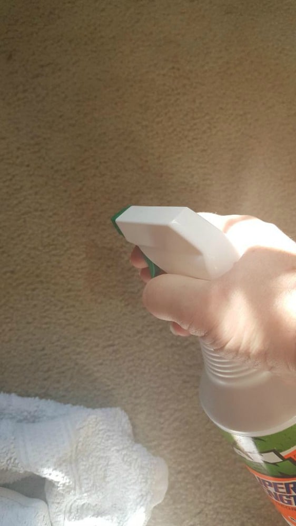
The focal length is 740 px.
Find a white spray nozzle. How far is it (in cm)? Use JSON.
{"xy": [178, 240], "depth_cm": 46.7}
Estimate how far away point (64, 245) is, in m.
0.693
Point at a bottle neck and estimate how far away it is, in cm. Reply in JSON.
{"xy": [225, 367], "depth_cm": 51.8}
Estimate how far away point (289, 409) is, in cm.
51.2
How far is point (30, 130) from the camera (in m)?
0.703
